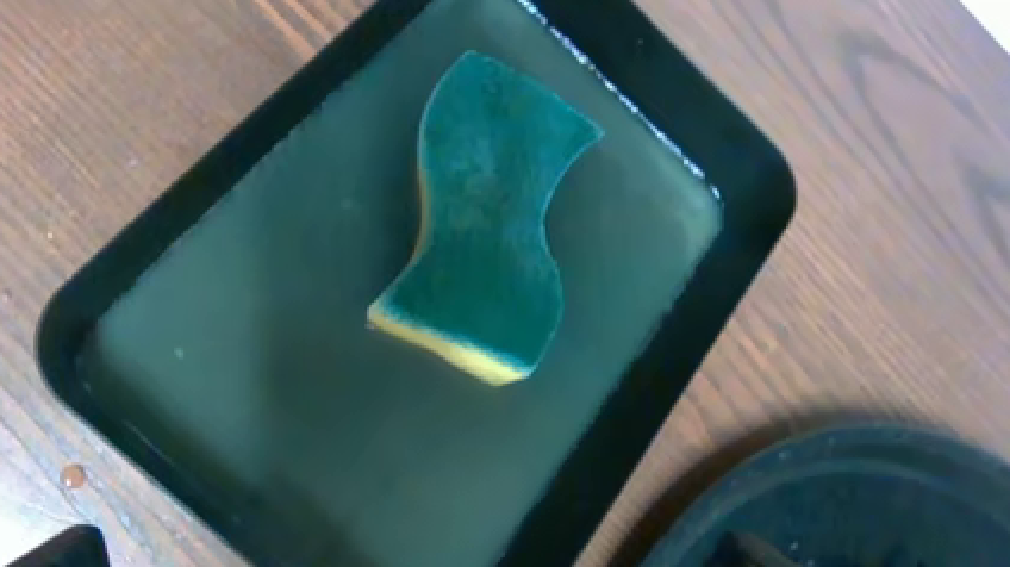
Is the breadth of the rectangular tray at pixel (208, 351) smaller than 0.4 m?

yes

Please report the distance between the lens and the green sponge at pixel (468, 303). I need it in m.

0.283

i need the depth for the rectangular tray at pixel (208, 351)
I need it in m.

0.278

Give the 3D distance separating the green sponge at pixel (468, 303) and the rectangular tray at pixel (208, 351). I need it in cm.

9.5

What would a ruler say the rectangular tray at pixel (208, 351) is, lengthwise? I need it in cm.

26.8

